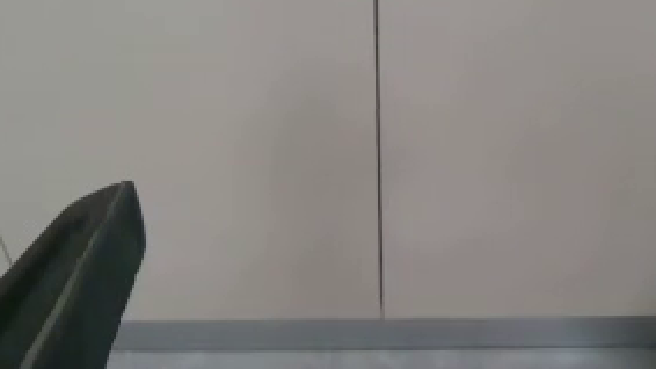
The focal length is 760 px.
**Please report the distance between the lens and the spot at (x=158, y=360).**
The z-distance from the camera to the spot at (x=158, y=360) is 100.7cm.

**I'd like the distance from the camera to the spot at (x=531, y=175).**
The estimated depth of the spot at (x=531, y=175) from the camera is 76.3cm.

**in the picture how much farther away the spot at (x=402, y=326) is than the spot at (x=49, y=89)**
Measured from the camera, the spot at (x=402, y=326) sits behind the spot at (x=49, y=89) by 25.4cm.

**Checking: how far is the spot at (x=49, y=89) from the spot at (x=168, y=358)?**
distance from the spot at (x=49, y=89) to the spot at (x=168, y=358) is roughly 43.3cm

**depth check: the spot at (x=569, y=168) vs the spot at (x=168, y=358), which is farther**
In terms of distance to the camera, between the spot at (x=569, y=168) and the spot at (x=168, y=358) the larger belongs to the spot at (x=168, y=358).

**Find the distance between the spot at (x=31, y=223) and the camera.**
In camera coordinates, the spot at (x=31, y=223) has a depth of 81.5cm.

